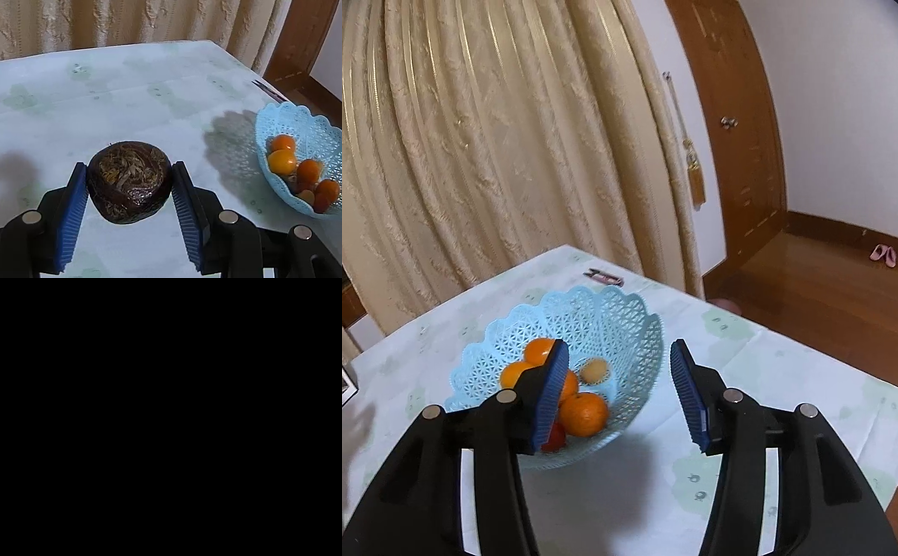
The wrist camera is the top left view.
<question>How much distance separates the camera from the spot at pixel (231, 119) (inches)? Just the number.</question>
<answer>16.5</answer>
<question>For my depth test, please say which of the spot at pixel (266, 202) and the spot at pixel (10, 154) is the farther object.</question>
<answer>spot at pixel (266, 202)</answer>
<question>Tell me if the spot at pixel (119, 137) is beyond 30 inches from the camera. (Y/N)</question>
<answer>N.</answer>
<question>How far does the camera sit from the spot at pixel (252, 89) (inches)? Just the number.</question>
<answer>20.1</answer>
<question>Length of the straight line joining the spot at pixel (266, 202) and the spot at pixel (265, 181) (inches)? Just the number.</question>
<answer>1.4</answer>
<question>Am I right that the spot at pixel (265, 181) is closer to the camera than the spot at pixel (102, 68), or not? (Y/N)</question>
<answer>Y.</answer>
